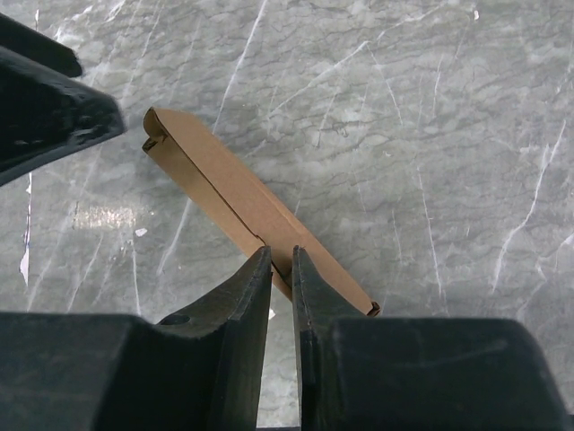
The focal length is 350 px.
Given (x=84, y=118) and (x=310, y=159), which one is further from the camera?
(x=310, y=159)

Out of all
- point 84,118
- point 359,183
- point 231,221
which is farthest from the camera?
point 359,183

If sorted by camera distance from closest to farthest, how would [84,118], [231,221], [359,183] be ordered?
[84,118]
[231,221]
[359,183]

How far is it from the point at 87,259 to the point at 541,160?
32.5cm

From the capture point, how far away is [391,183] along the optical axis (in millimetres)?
245

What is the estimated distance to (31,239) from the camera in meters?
0.25

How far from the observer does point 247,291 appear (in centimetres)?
9.7

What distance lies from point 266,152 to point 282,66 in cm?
6.6

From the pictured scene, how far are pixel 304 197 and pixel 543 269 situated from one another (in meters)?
0.17

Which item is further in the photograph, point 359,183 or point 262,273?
point 359,183

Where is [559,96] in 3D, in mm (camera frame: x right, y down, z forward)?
(188, -83, 247)

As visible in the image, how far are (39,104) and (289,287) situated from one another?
10.8 cm

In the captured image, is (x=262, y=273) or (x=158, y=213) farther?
(x=158, y=213)

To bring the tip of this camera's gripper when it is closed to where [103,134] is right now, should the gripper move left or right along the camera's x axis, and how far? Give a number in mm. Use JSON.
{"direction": "left", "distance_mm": 61}

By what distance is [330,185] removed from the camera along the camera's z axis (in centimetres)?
24.7

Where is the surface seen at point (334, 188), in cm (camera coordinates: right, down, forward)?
(2.9, -1.8, 24.6)

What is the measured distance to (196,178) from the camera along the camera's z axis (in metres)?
0.16

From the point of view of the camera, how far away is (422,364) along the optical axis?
3.2 cm

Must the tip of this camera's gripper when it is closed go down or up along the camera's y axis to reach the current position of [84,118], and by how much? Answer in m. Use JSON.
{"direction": "up", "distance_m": 0.050}

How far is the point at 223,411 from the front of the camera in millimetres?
69

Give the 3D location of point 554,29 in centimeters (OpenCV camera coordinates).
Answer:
(18.9, -13.3, 25.4)

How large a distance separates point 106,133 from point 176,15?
194 mm

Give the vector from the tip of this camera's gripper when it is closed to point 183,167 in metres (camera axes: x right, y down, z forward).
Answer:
(-0.045, -0.039, 0.012)

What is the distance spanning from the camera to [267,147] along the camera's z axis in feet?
0.83

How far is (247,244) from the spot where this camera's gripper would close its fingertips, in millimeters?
17

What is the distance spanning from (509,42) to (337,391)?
30.4 cm

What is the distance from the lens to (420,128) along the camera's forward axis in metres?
0.25
